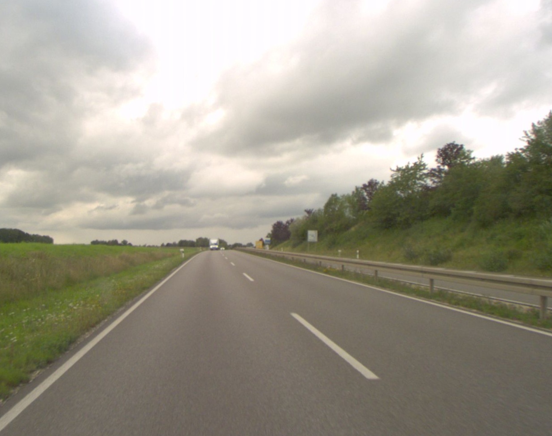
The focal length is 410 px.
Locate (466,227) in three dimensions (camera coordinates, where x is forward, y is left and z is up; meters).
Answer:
(42.05, -17.03, -1.10)

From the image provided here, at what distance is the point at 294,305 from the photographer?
1045 cm

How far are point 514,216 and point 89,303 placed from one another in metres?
33.3

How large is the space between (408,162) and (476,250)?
85.0 ft

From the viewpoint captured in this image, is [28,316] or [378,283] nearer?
[28,316]

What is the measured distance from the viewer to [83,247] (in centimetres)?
2573

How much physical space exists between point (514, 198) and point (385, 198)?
65.1 feet

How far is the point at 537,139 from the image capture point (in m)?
36.6

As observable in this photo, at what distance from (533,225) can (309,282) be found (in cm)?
2351

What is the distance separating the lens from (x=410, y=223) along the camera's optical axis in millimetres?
53268

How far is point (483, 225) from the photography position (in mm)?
38704

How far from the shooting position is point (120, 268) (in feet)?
79.7

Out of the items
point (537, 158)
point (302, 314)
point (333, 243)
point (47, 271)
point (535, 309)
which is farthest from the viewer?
point (333, 243)

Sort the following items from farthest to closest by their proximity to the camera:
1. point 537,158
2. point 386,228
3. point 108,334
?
point 386,228 → point 537,158 → point 108,334

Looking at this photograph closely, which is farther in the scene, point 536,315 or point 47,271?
point 47,271

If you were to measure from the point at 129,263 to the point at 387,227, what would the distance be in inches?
1500

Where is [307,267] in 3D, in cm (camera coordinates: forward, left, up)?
(2585, -168, -310)

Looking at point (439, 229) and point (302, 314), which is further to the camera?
point (439, 229)

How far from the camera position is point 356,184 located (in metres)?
74.4

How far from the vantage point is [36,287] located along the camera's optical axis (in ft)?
40.4

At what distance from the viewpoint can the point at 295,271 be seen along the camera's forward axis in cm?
2161

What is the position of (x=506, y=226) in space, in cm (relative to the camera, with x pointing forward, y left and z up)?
(3565, -1723, -85)

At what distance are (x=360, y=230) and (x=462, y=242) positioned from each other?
32149mm
